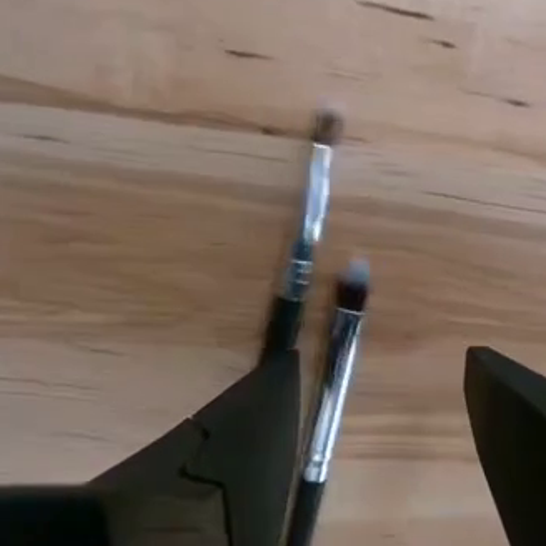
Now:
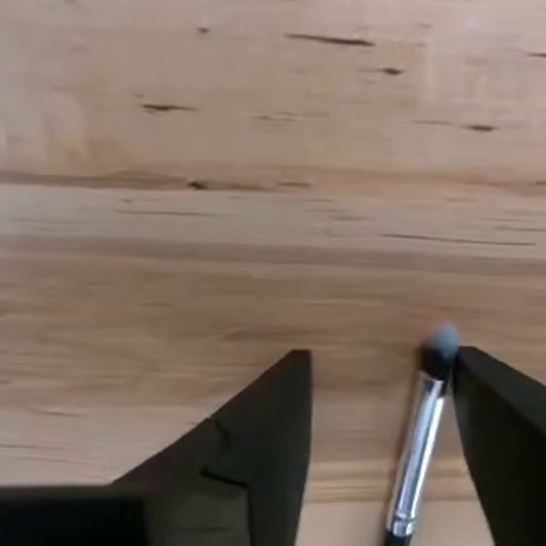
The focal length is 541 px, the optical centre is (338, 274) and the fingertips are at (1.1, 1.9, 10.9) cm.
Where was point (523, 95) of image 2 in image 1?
out of view
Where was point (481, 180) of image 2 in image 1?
[513, 149]
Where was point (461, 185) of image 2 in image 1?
[496, 152]
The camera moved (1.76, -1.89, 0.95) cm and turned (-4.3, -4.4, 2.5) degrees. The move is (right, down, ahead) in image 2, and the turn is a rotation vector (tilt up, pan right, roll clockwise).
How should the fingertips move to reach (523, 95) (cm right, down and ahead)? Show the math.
In image 1: out of view, so can't triangulate
Depth ≈ 9.1 cm
Right of the camera = (x − centre x) × depth ÷ focal length = (523 − 338) × 9.1 ÷ 541 = 3.1 cm
Down from the camera = (y − centre y) × depth ÷ focal length = (95 − 274) × 9.1 ÷ 541 = -3.0 cm
From the fingertips = (right, down, depth) − fingertips = (3.1, -3.0, 9.1) − (1.1, 1.9, 10.9) = (2.0, -4.9, -1.8) cm
Between the fingers? no
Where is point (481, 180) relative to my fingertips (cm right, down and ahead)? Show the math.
In image 1: (513, 149)
Lens distortion: small
Corrected for the turn = (513, 149) rotated by (4.3, 4.4, -2.5) degrees = (558, 92)
Parallax in y = 92 − 180 = -88 px
Pixels from centre = 92 − 274 = -182 px
Depth = (focal length × move down − pixels from centre × move ahead) ÷ parallax = (541 × (-1.89) − (-182) × 0.95) ÷ (-88) = (-1022.49 − (-172.9)) ÷ (-88) = -849.59 ÷ (-88) = 9.7 cm
Right of the camera = (x − centre x) × depth ÷ focal length = (481 − 338) × 9.7 ÷ 541 = 2.6 cm
Down from the camera = (y − centre y) × depth ÷ focal length = (180 − 274) × 9.7 ÷ 541 = -1.7 cm
From the fingertips = (right, down, depth) − fingertips = (2.6, -1.7, 9.7) − (1.1, 1.9, 10.9) = (1.5, -3.6, -1.2) cm
Between the fingers? no
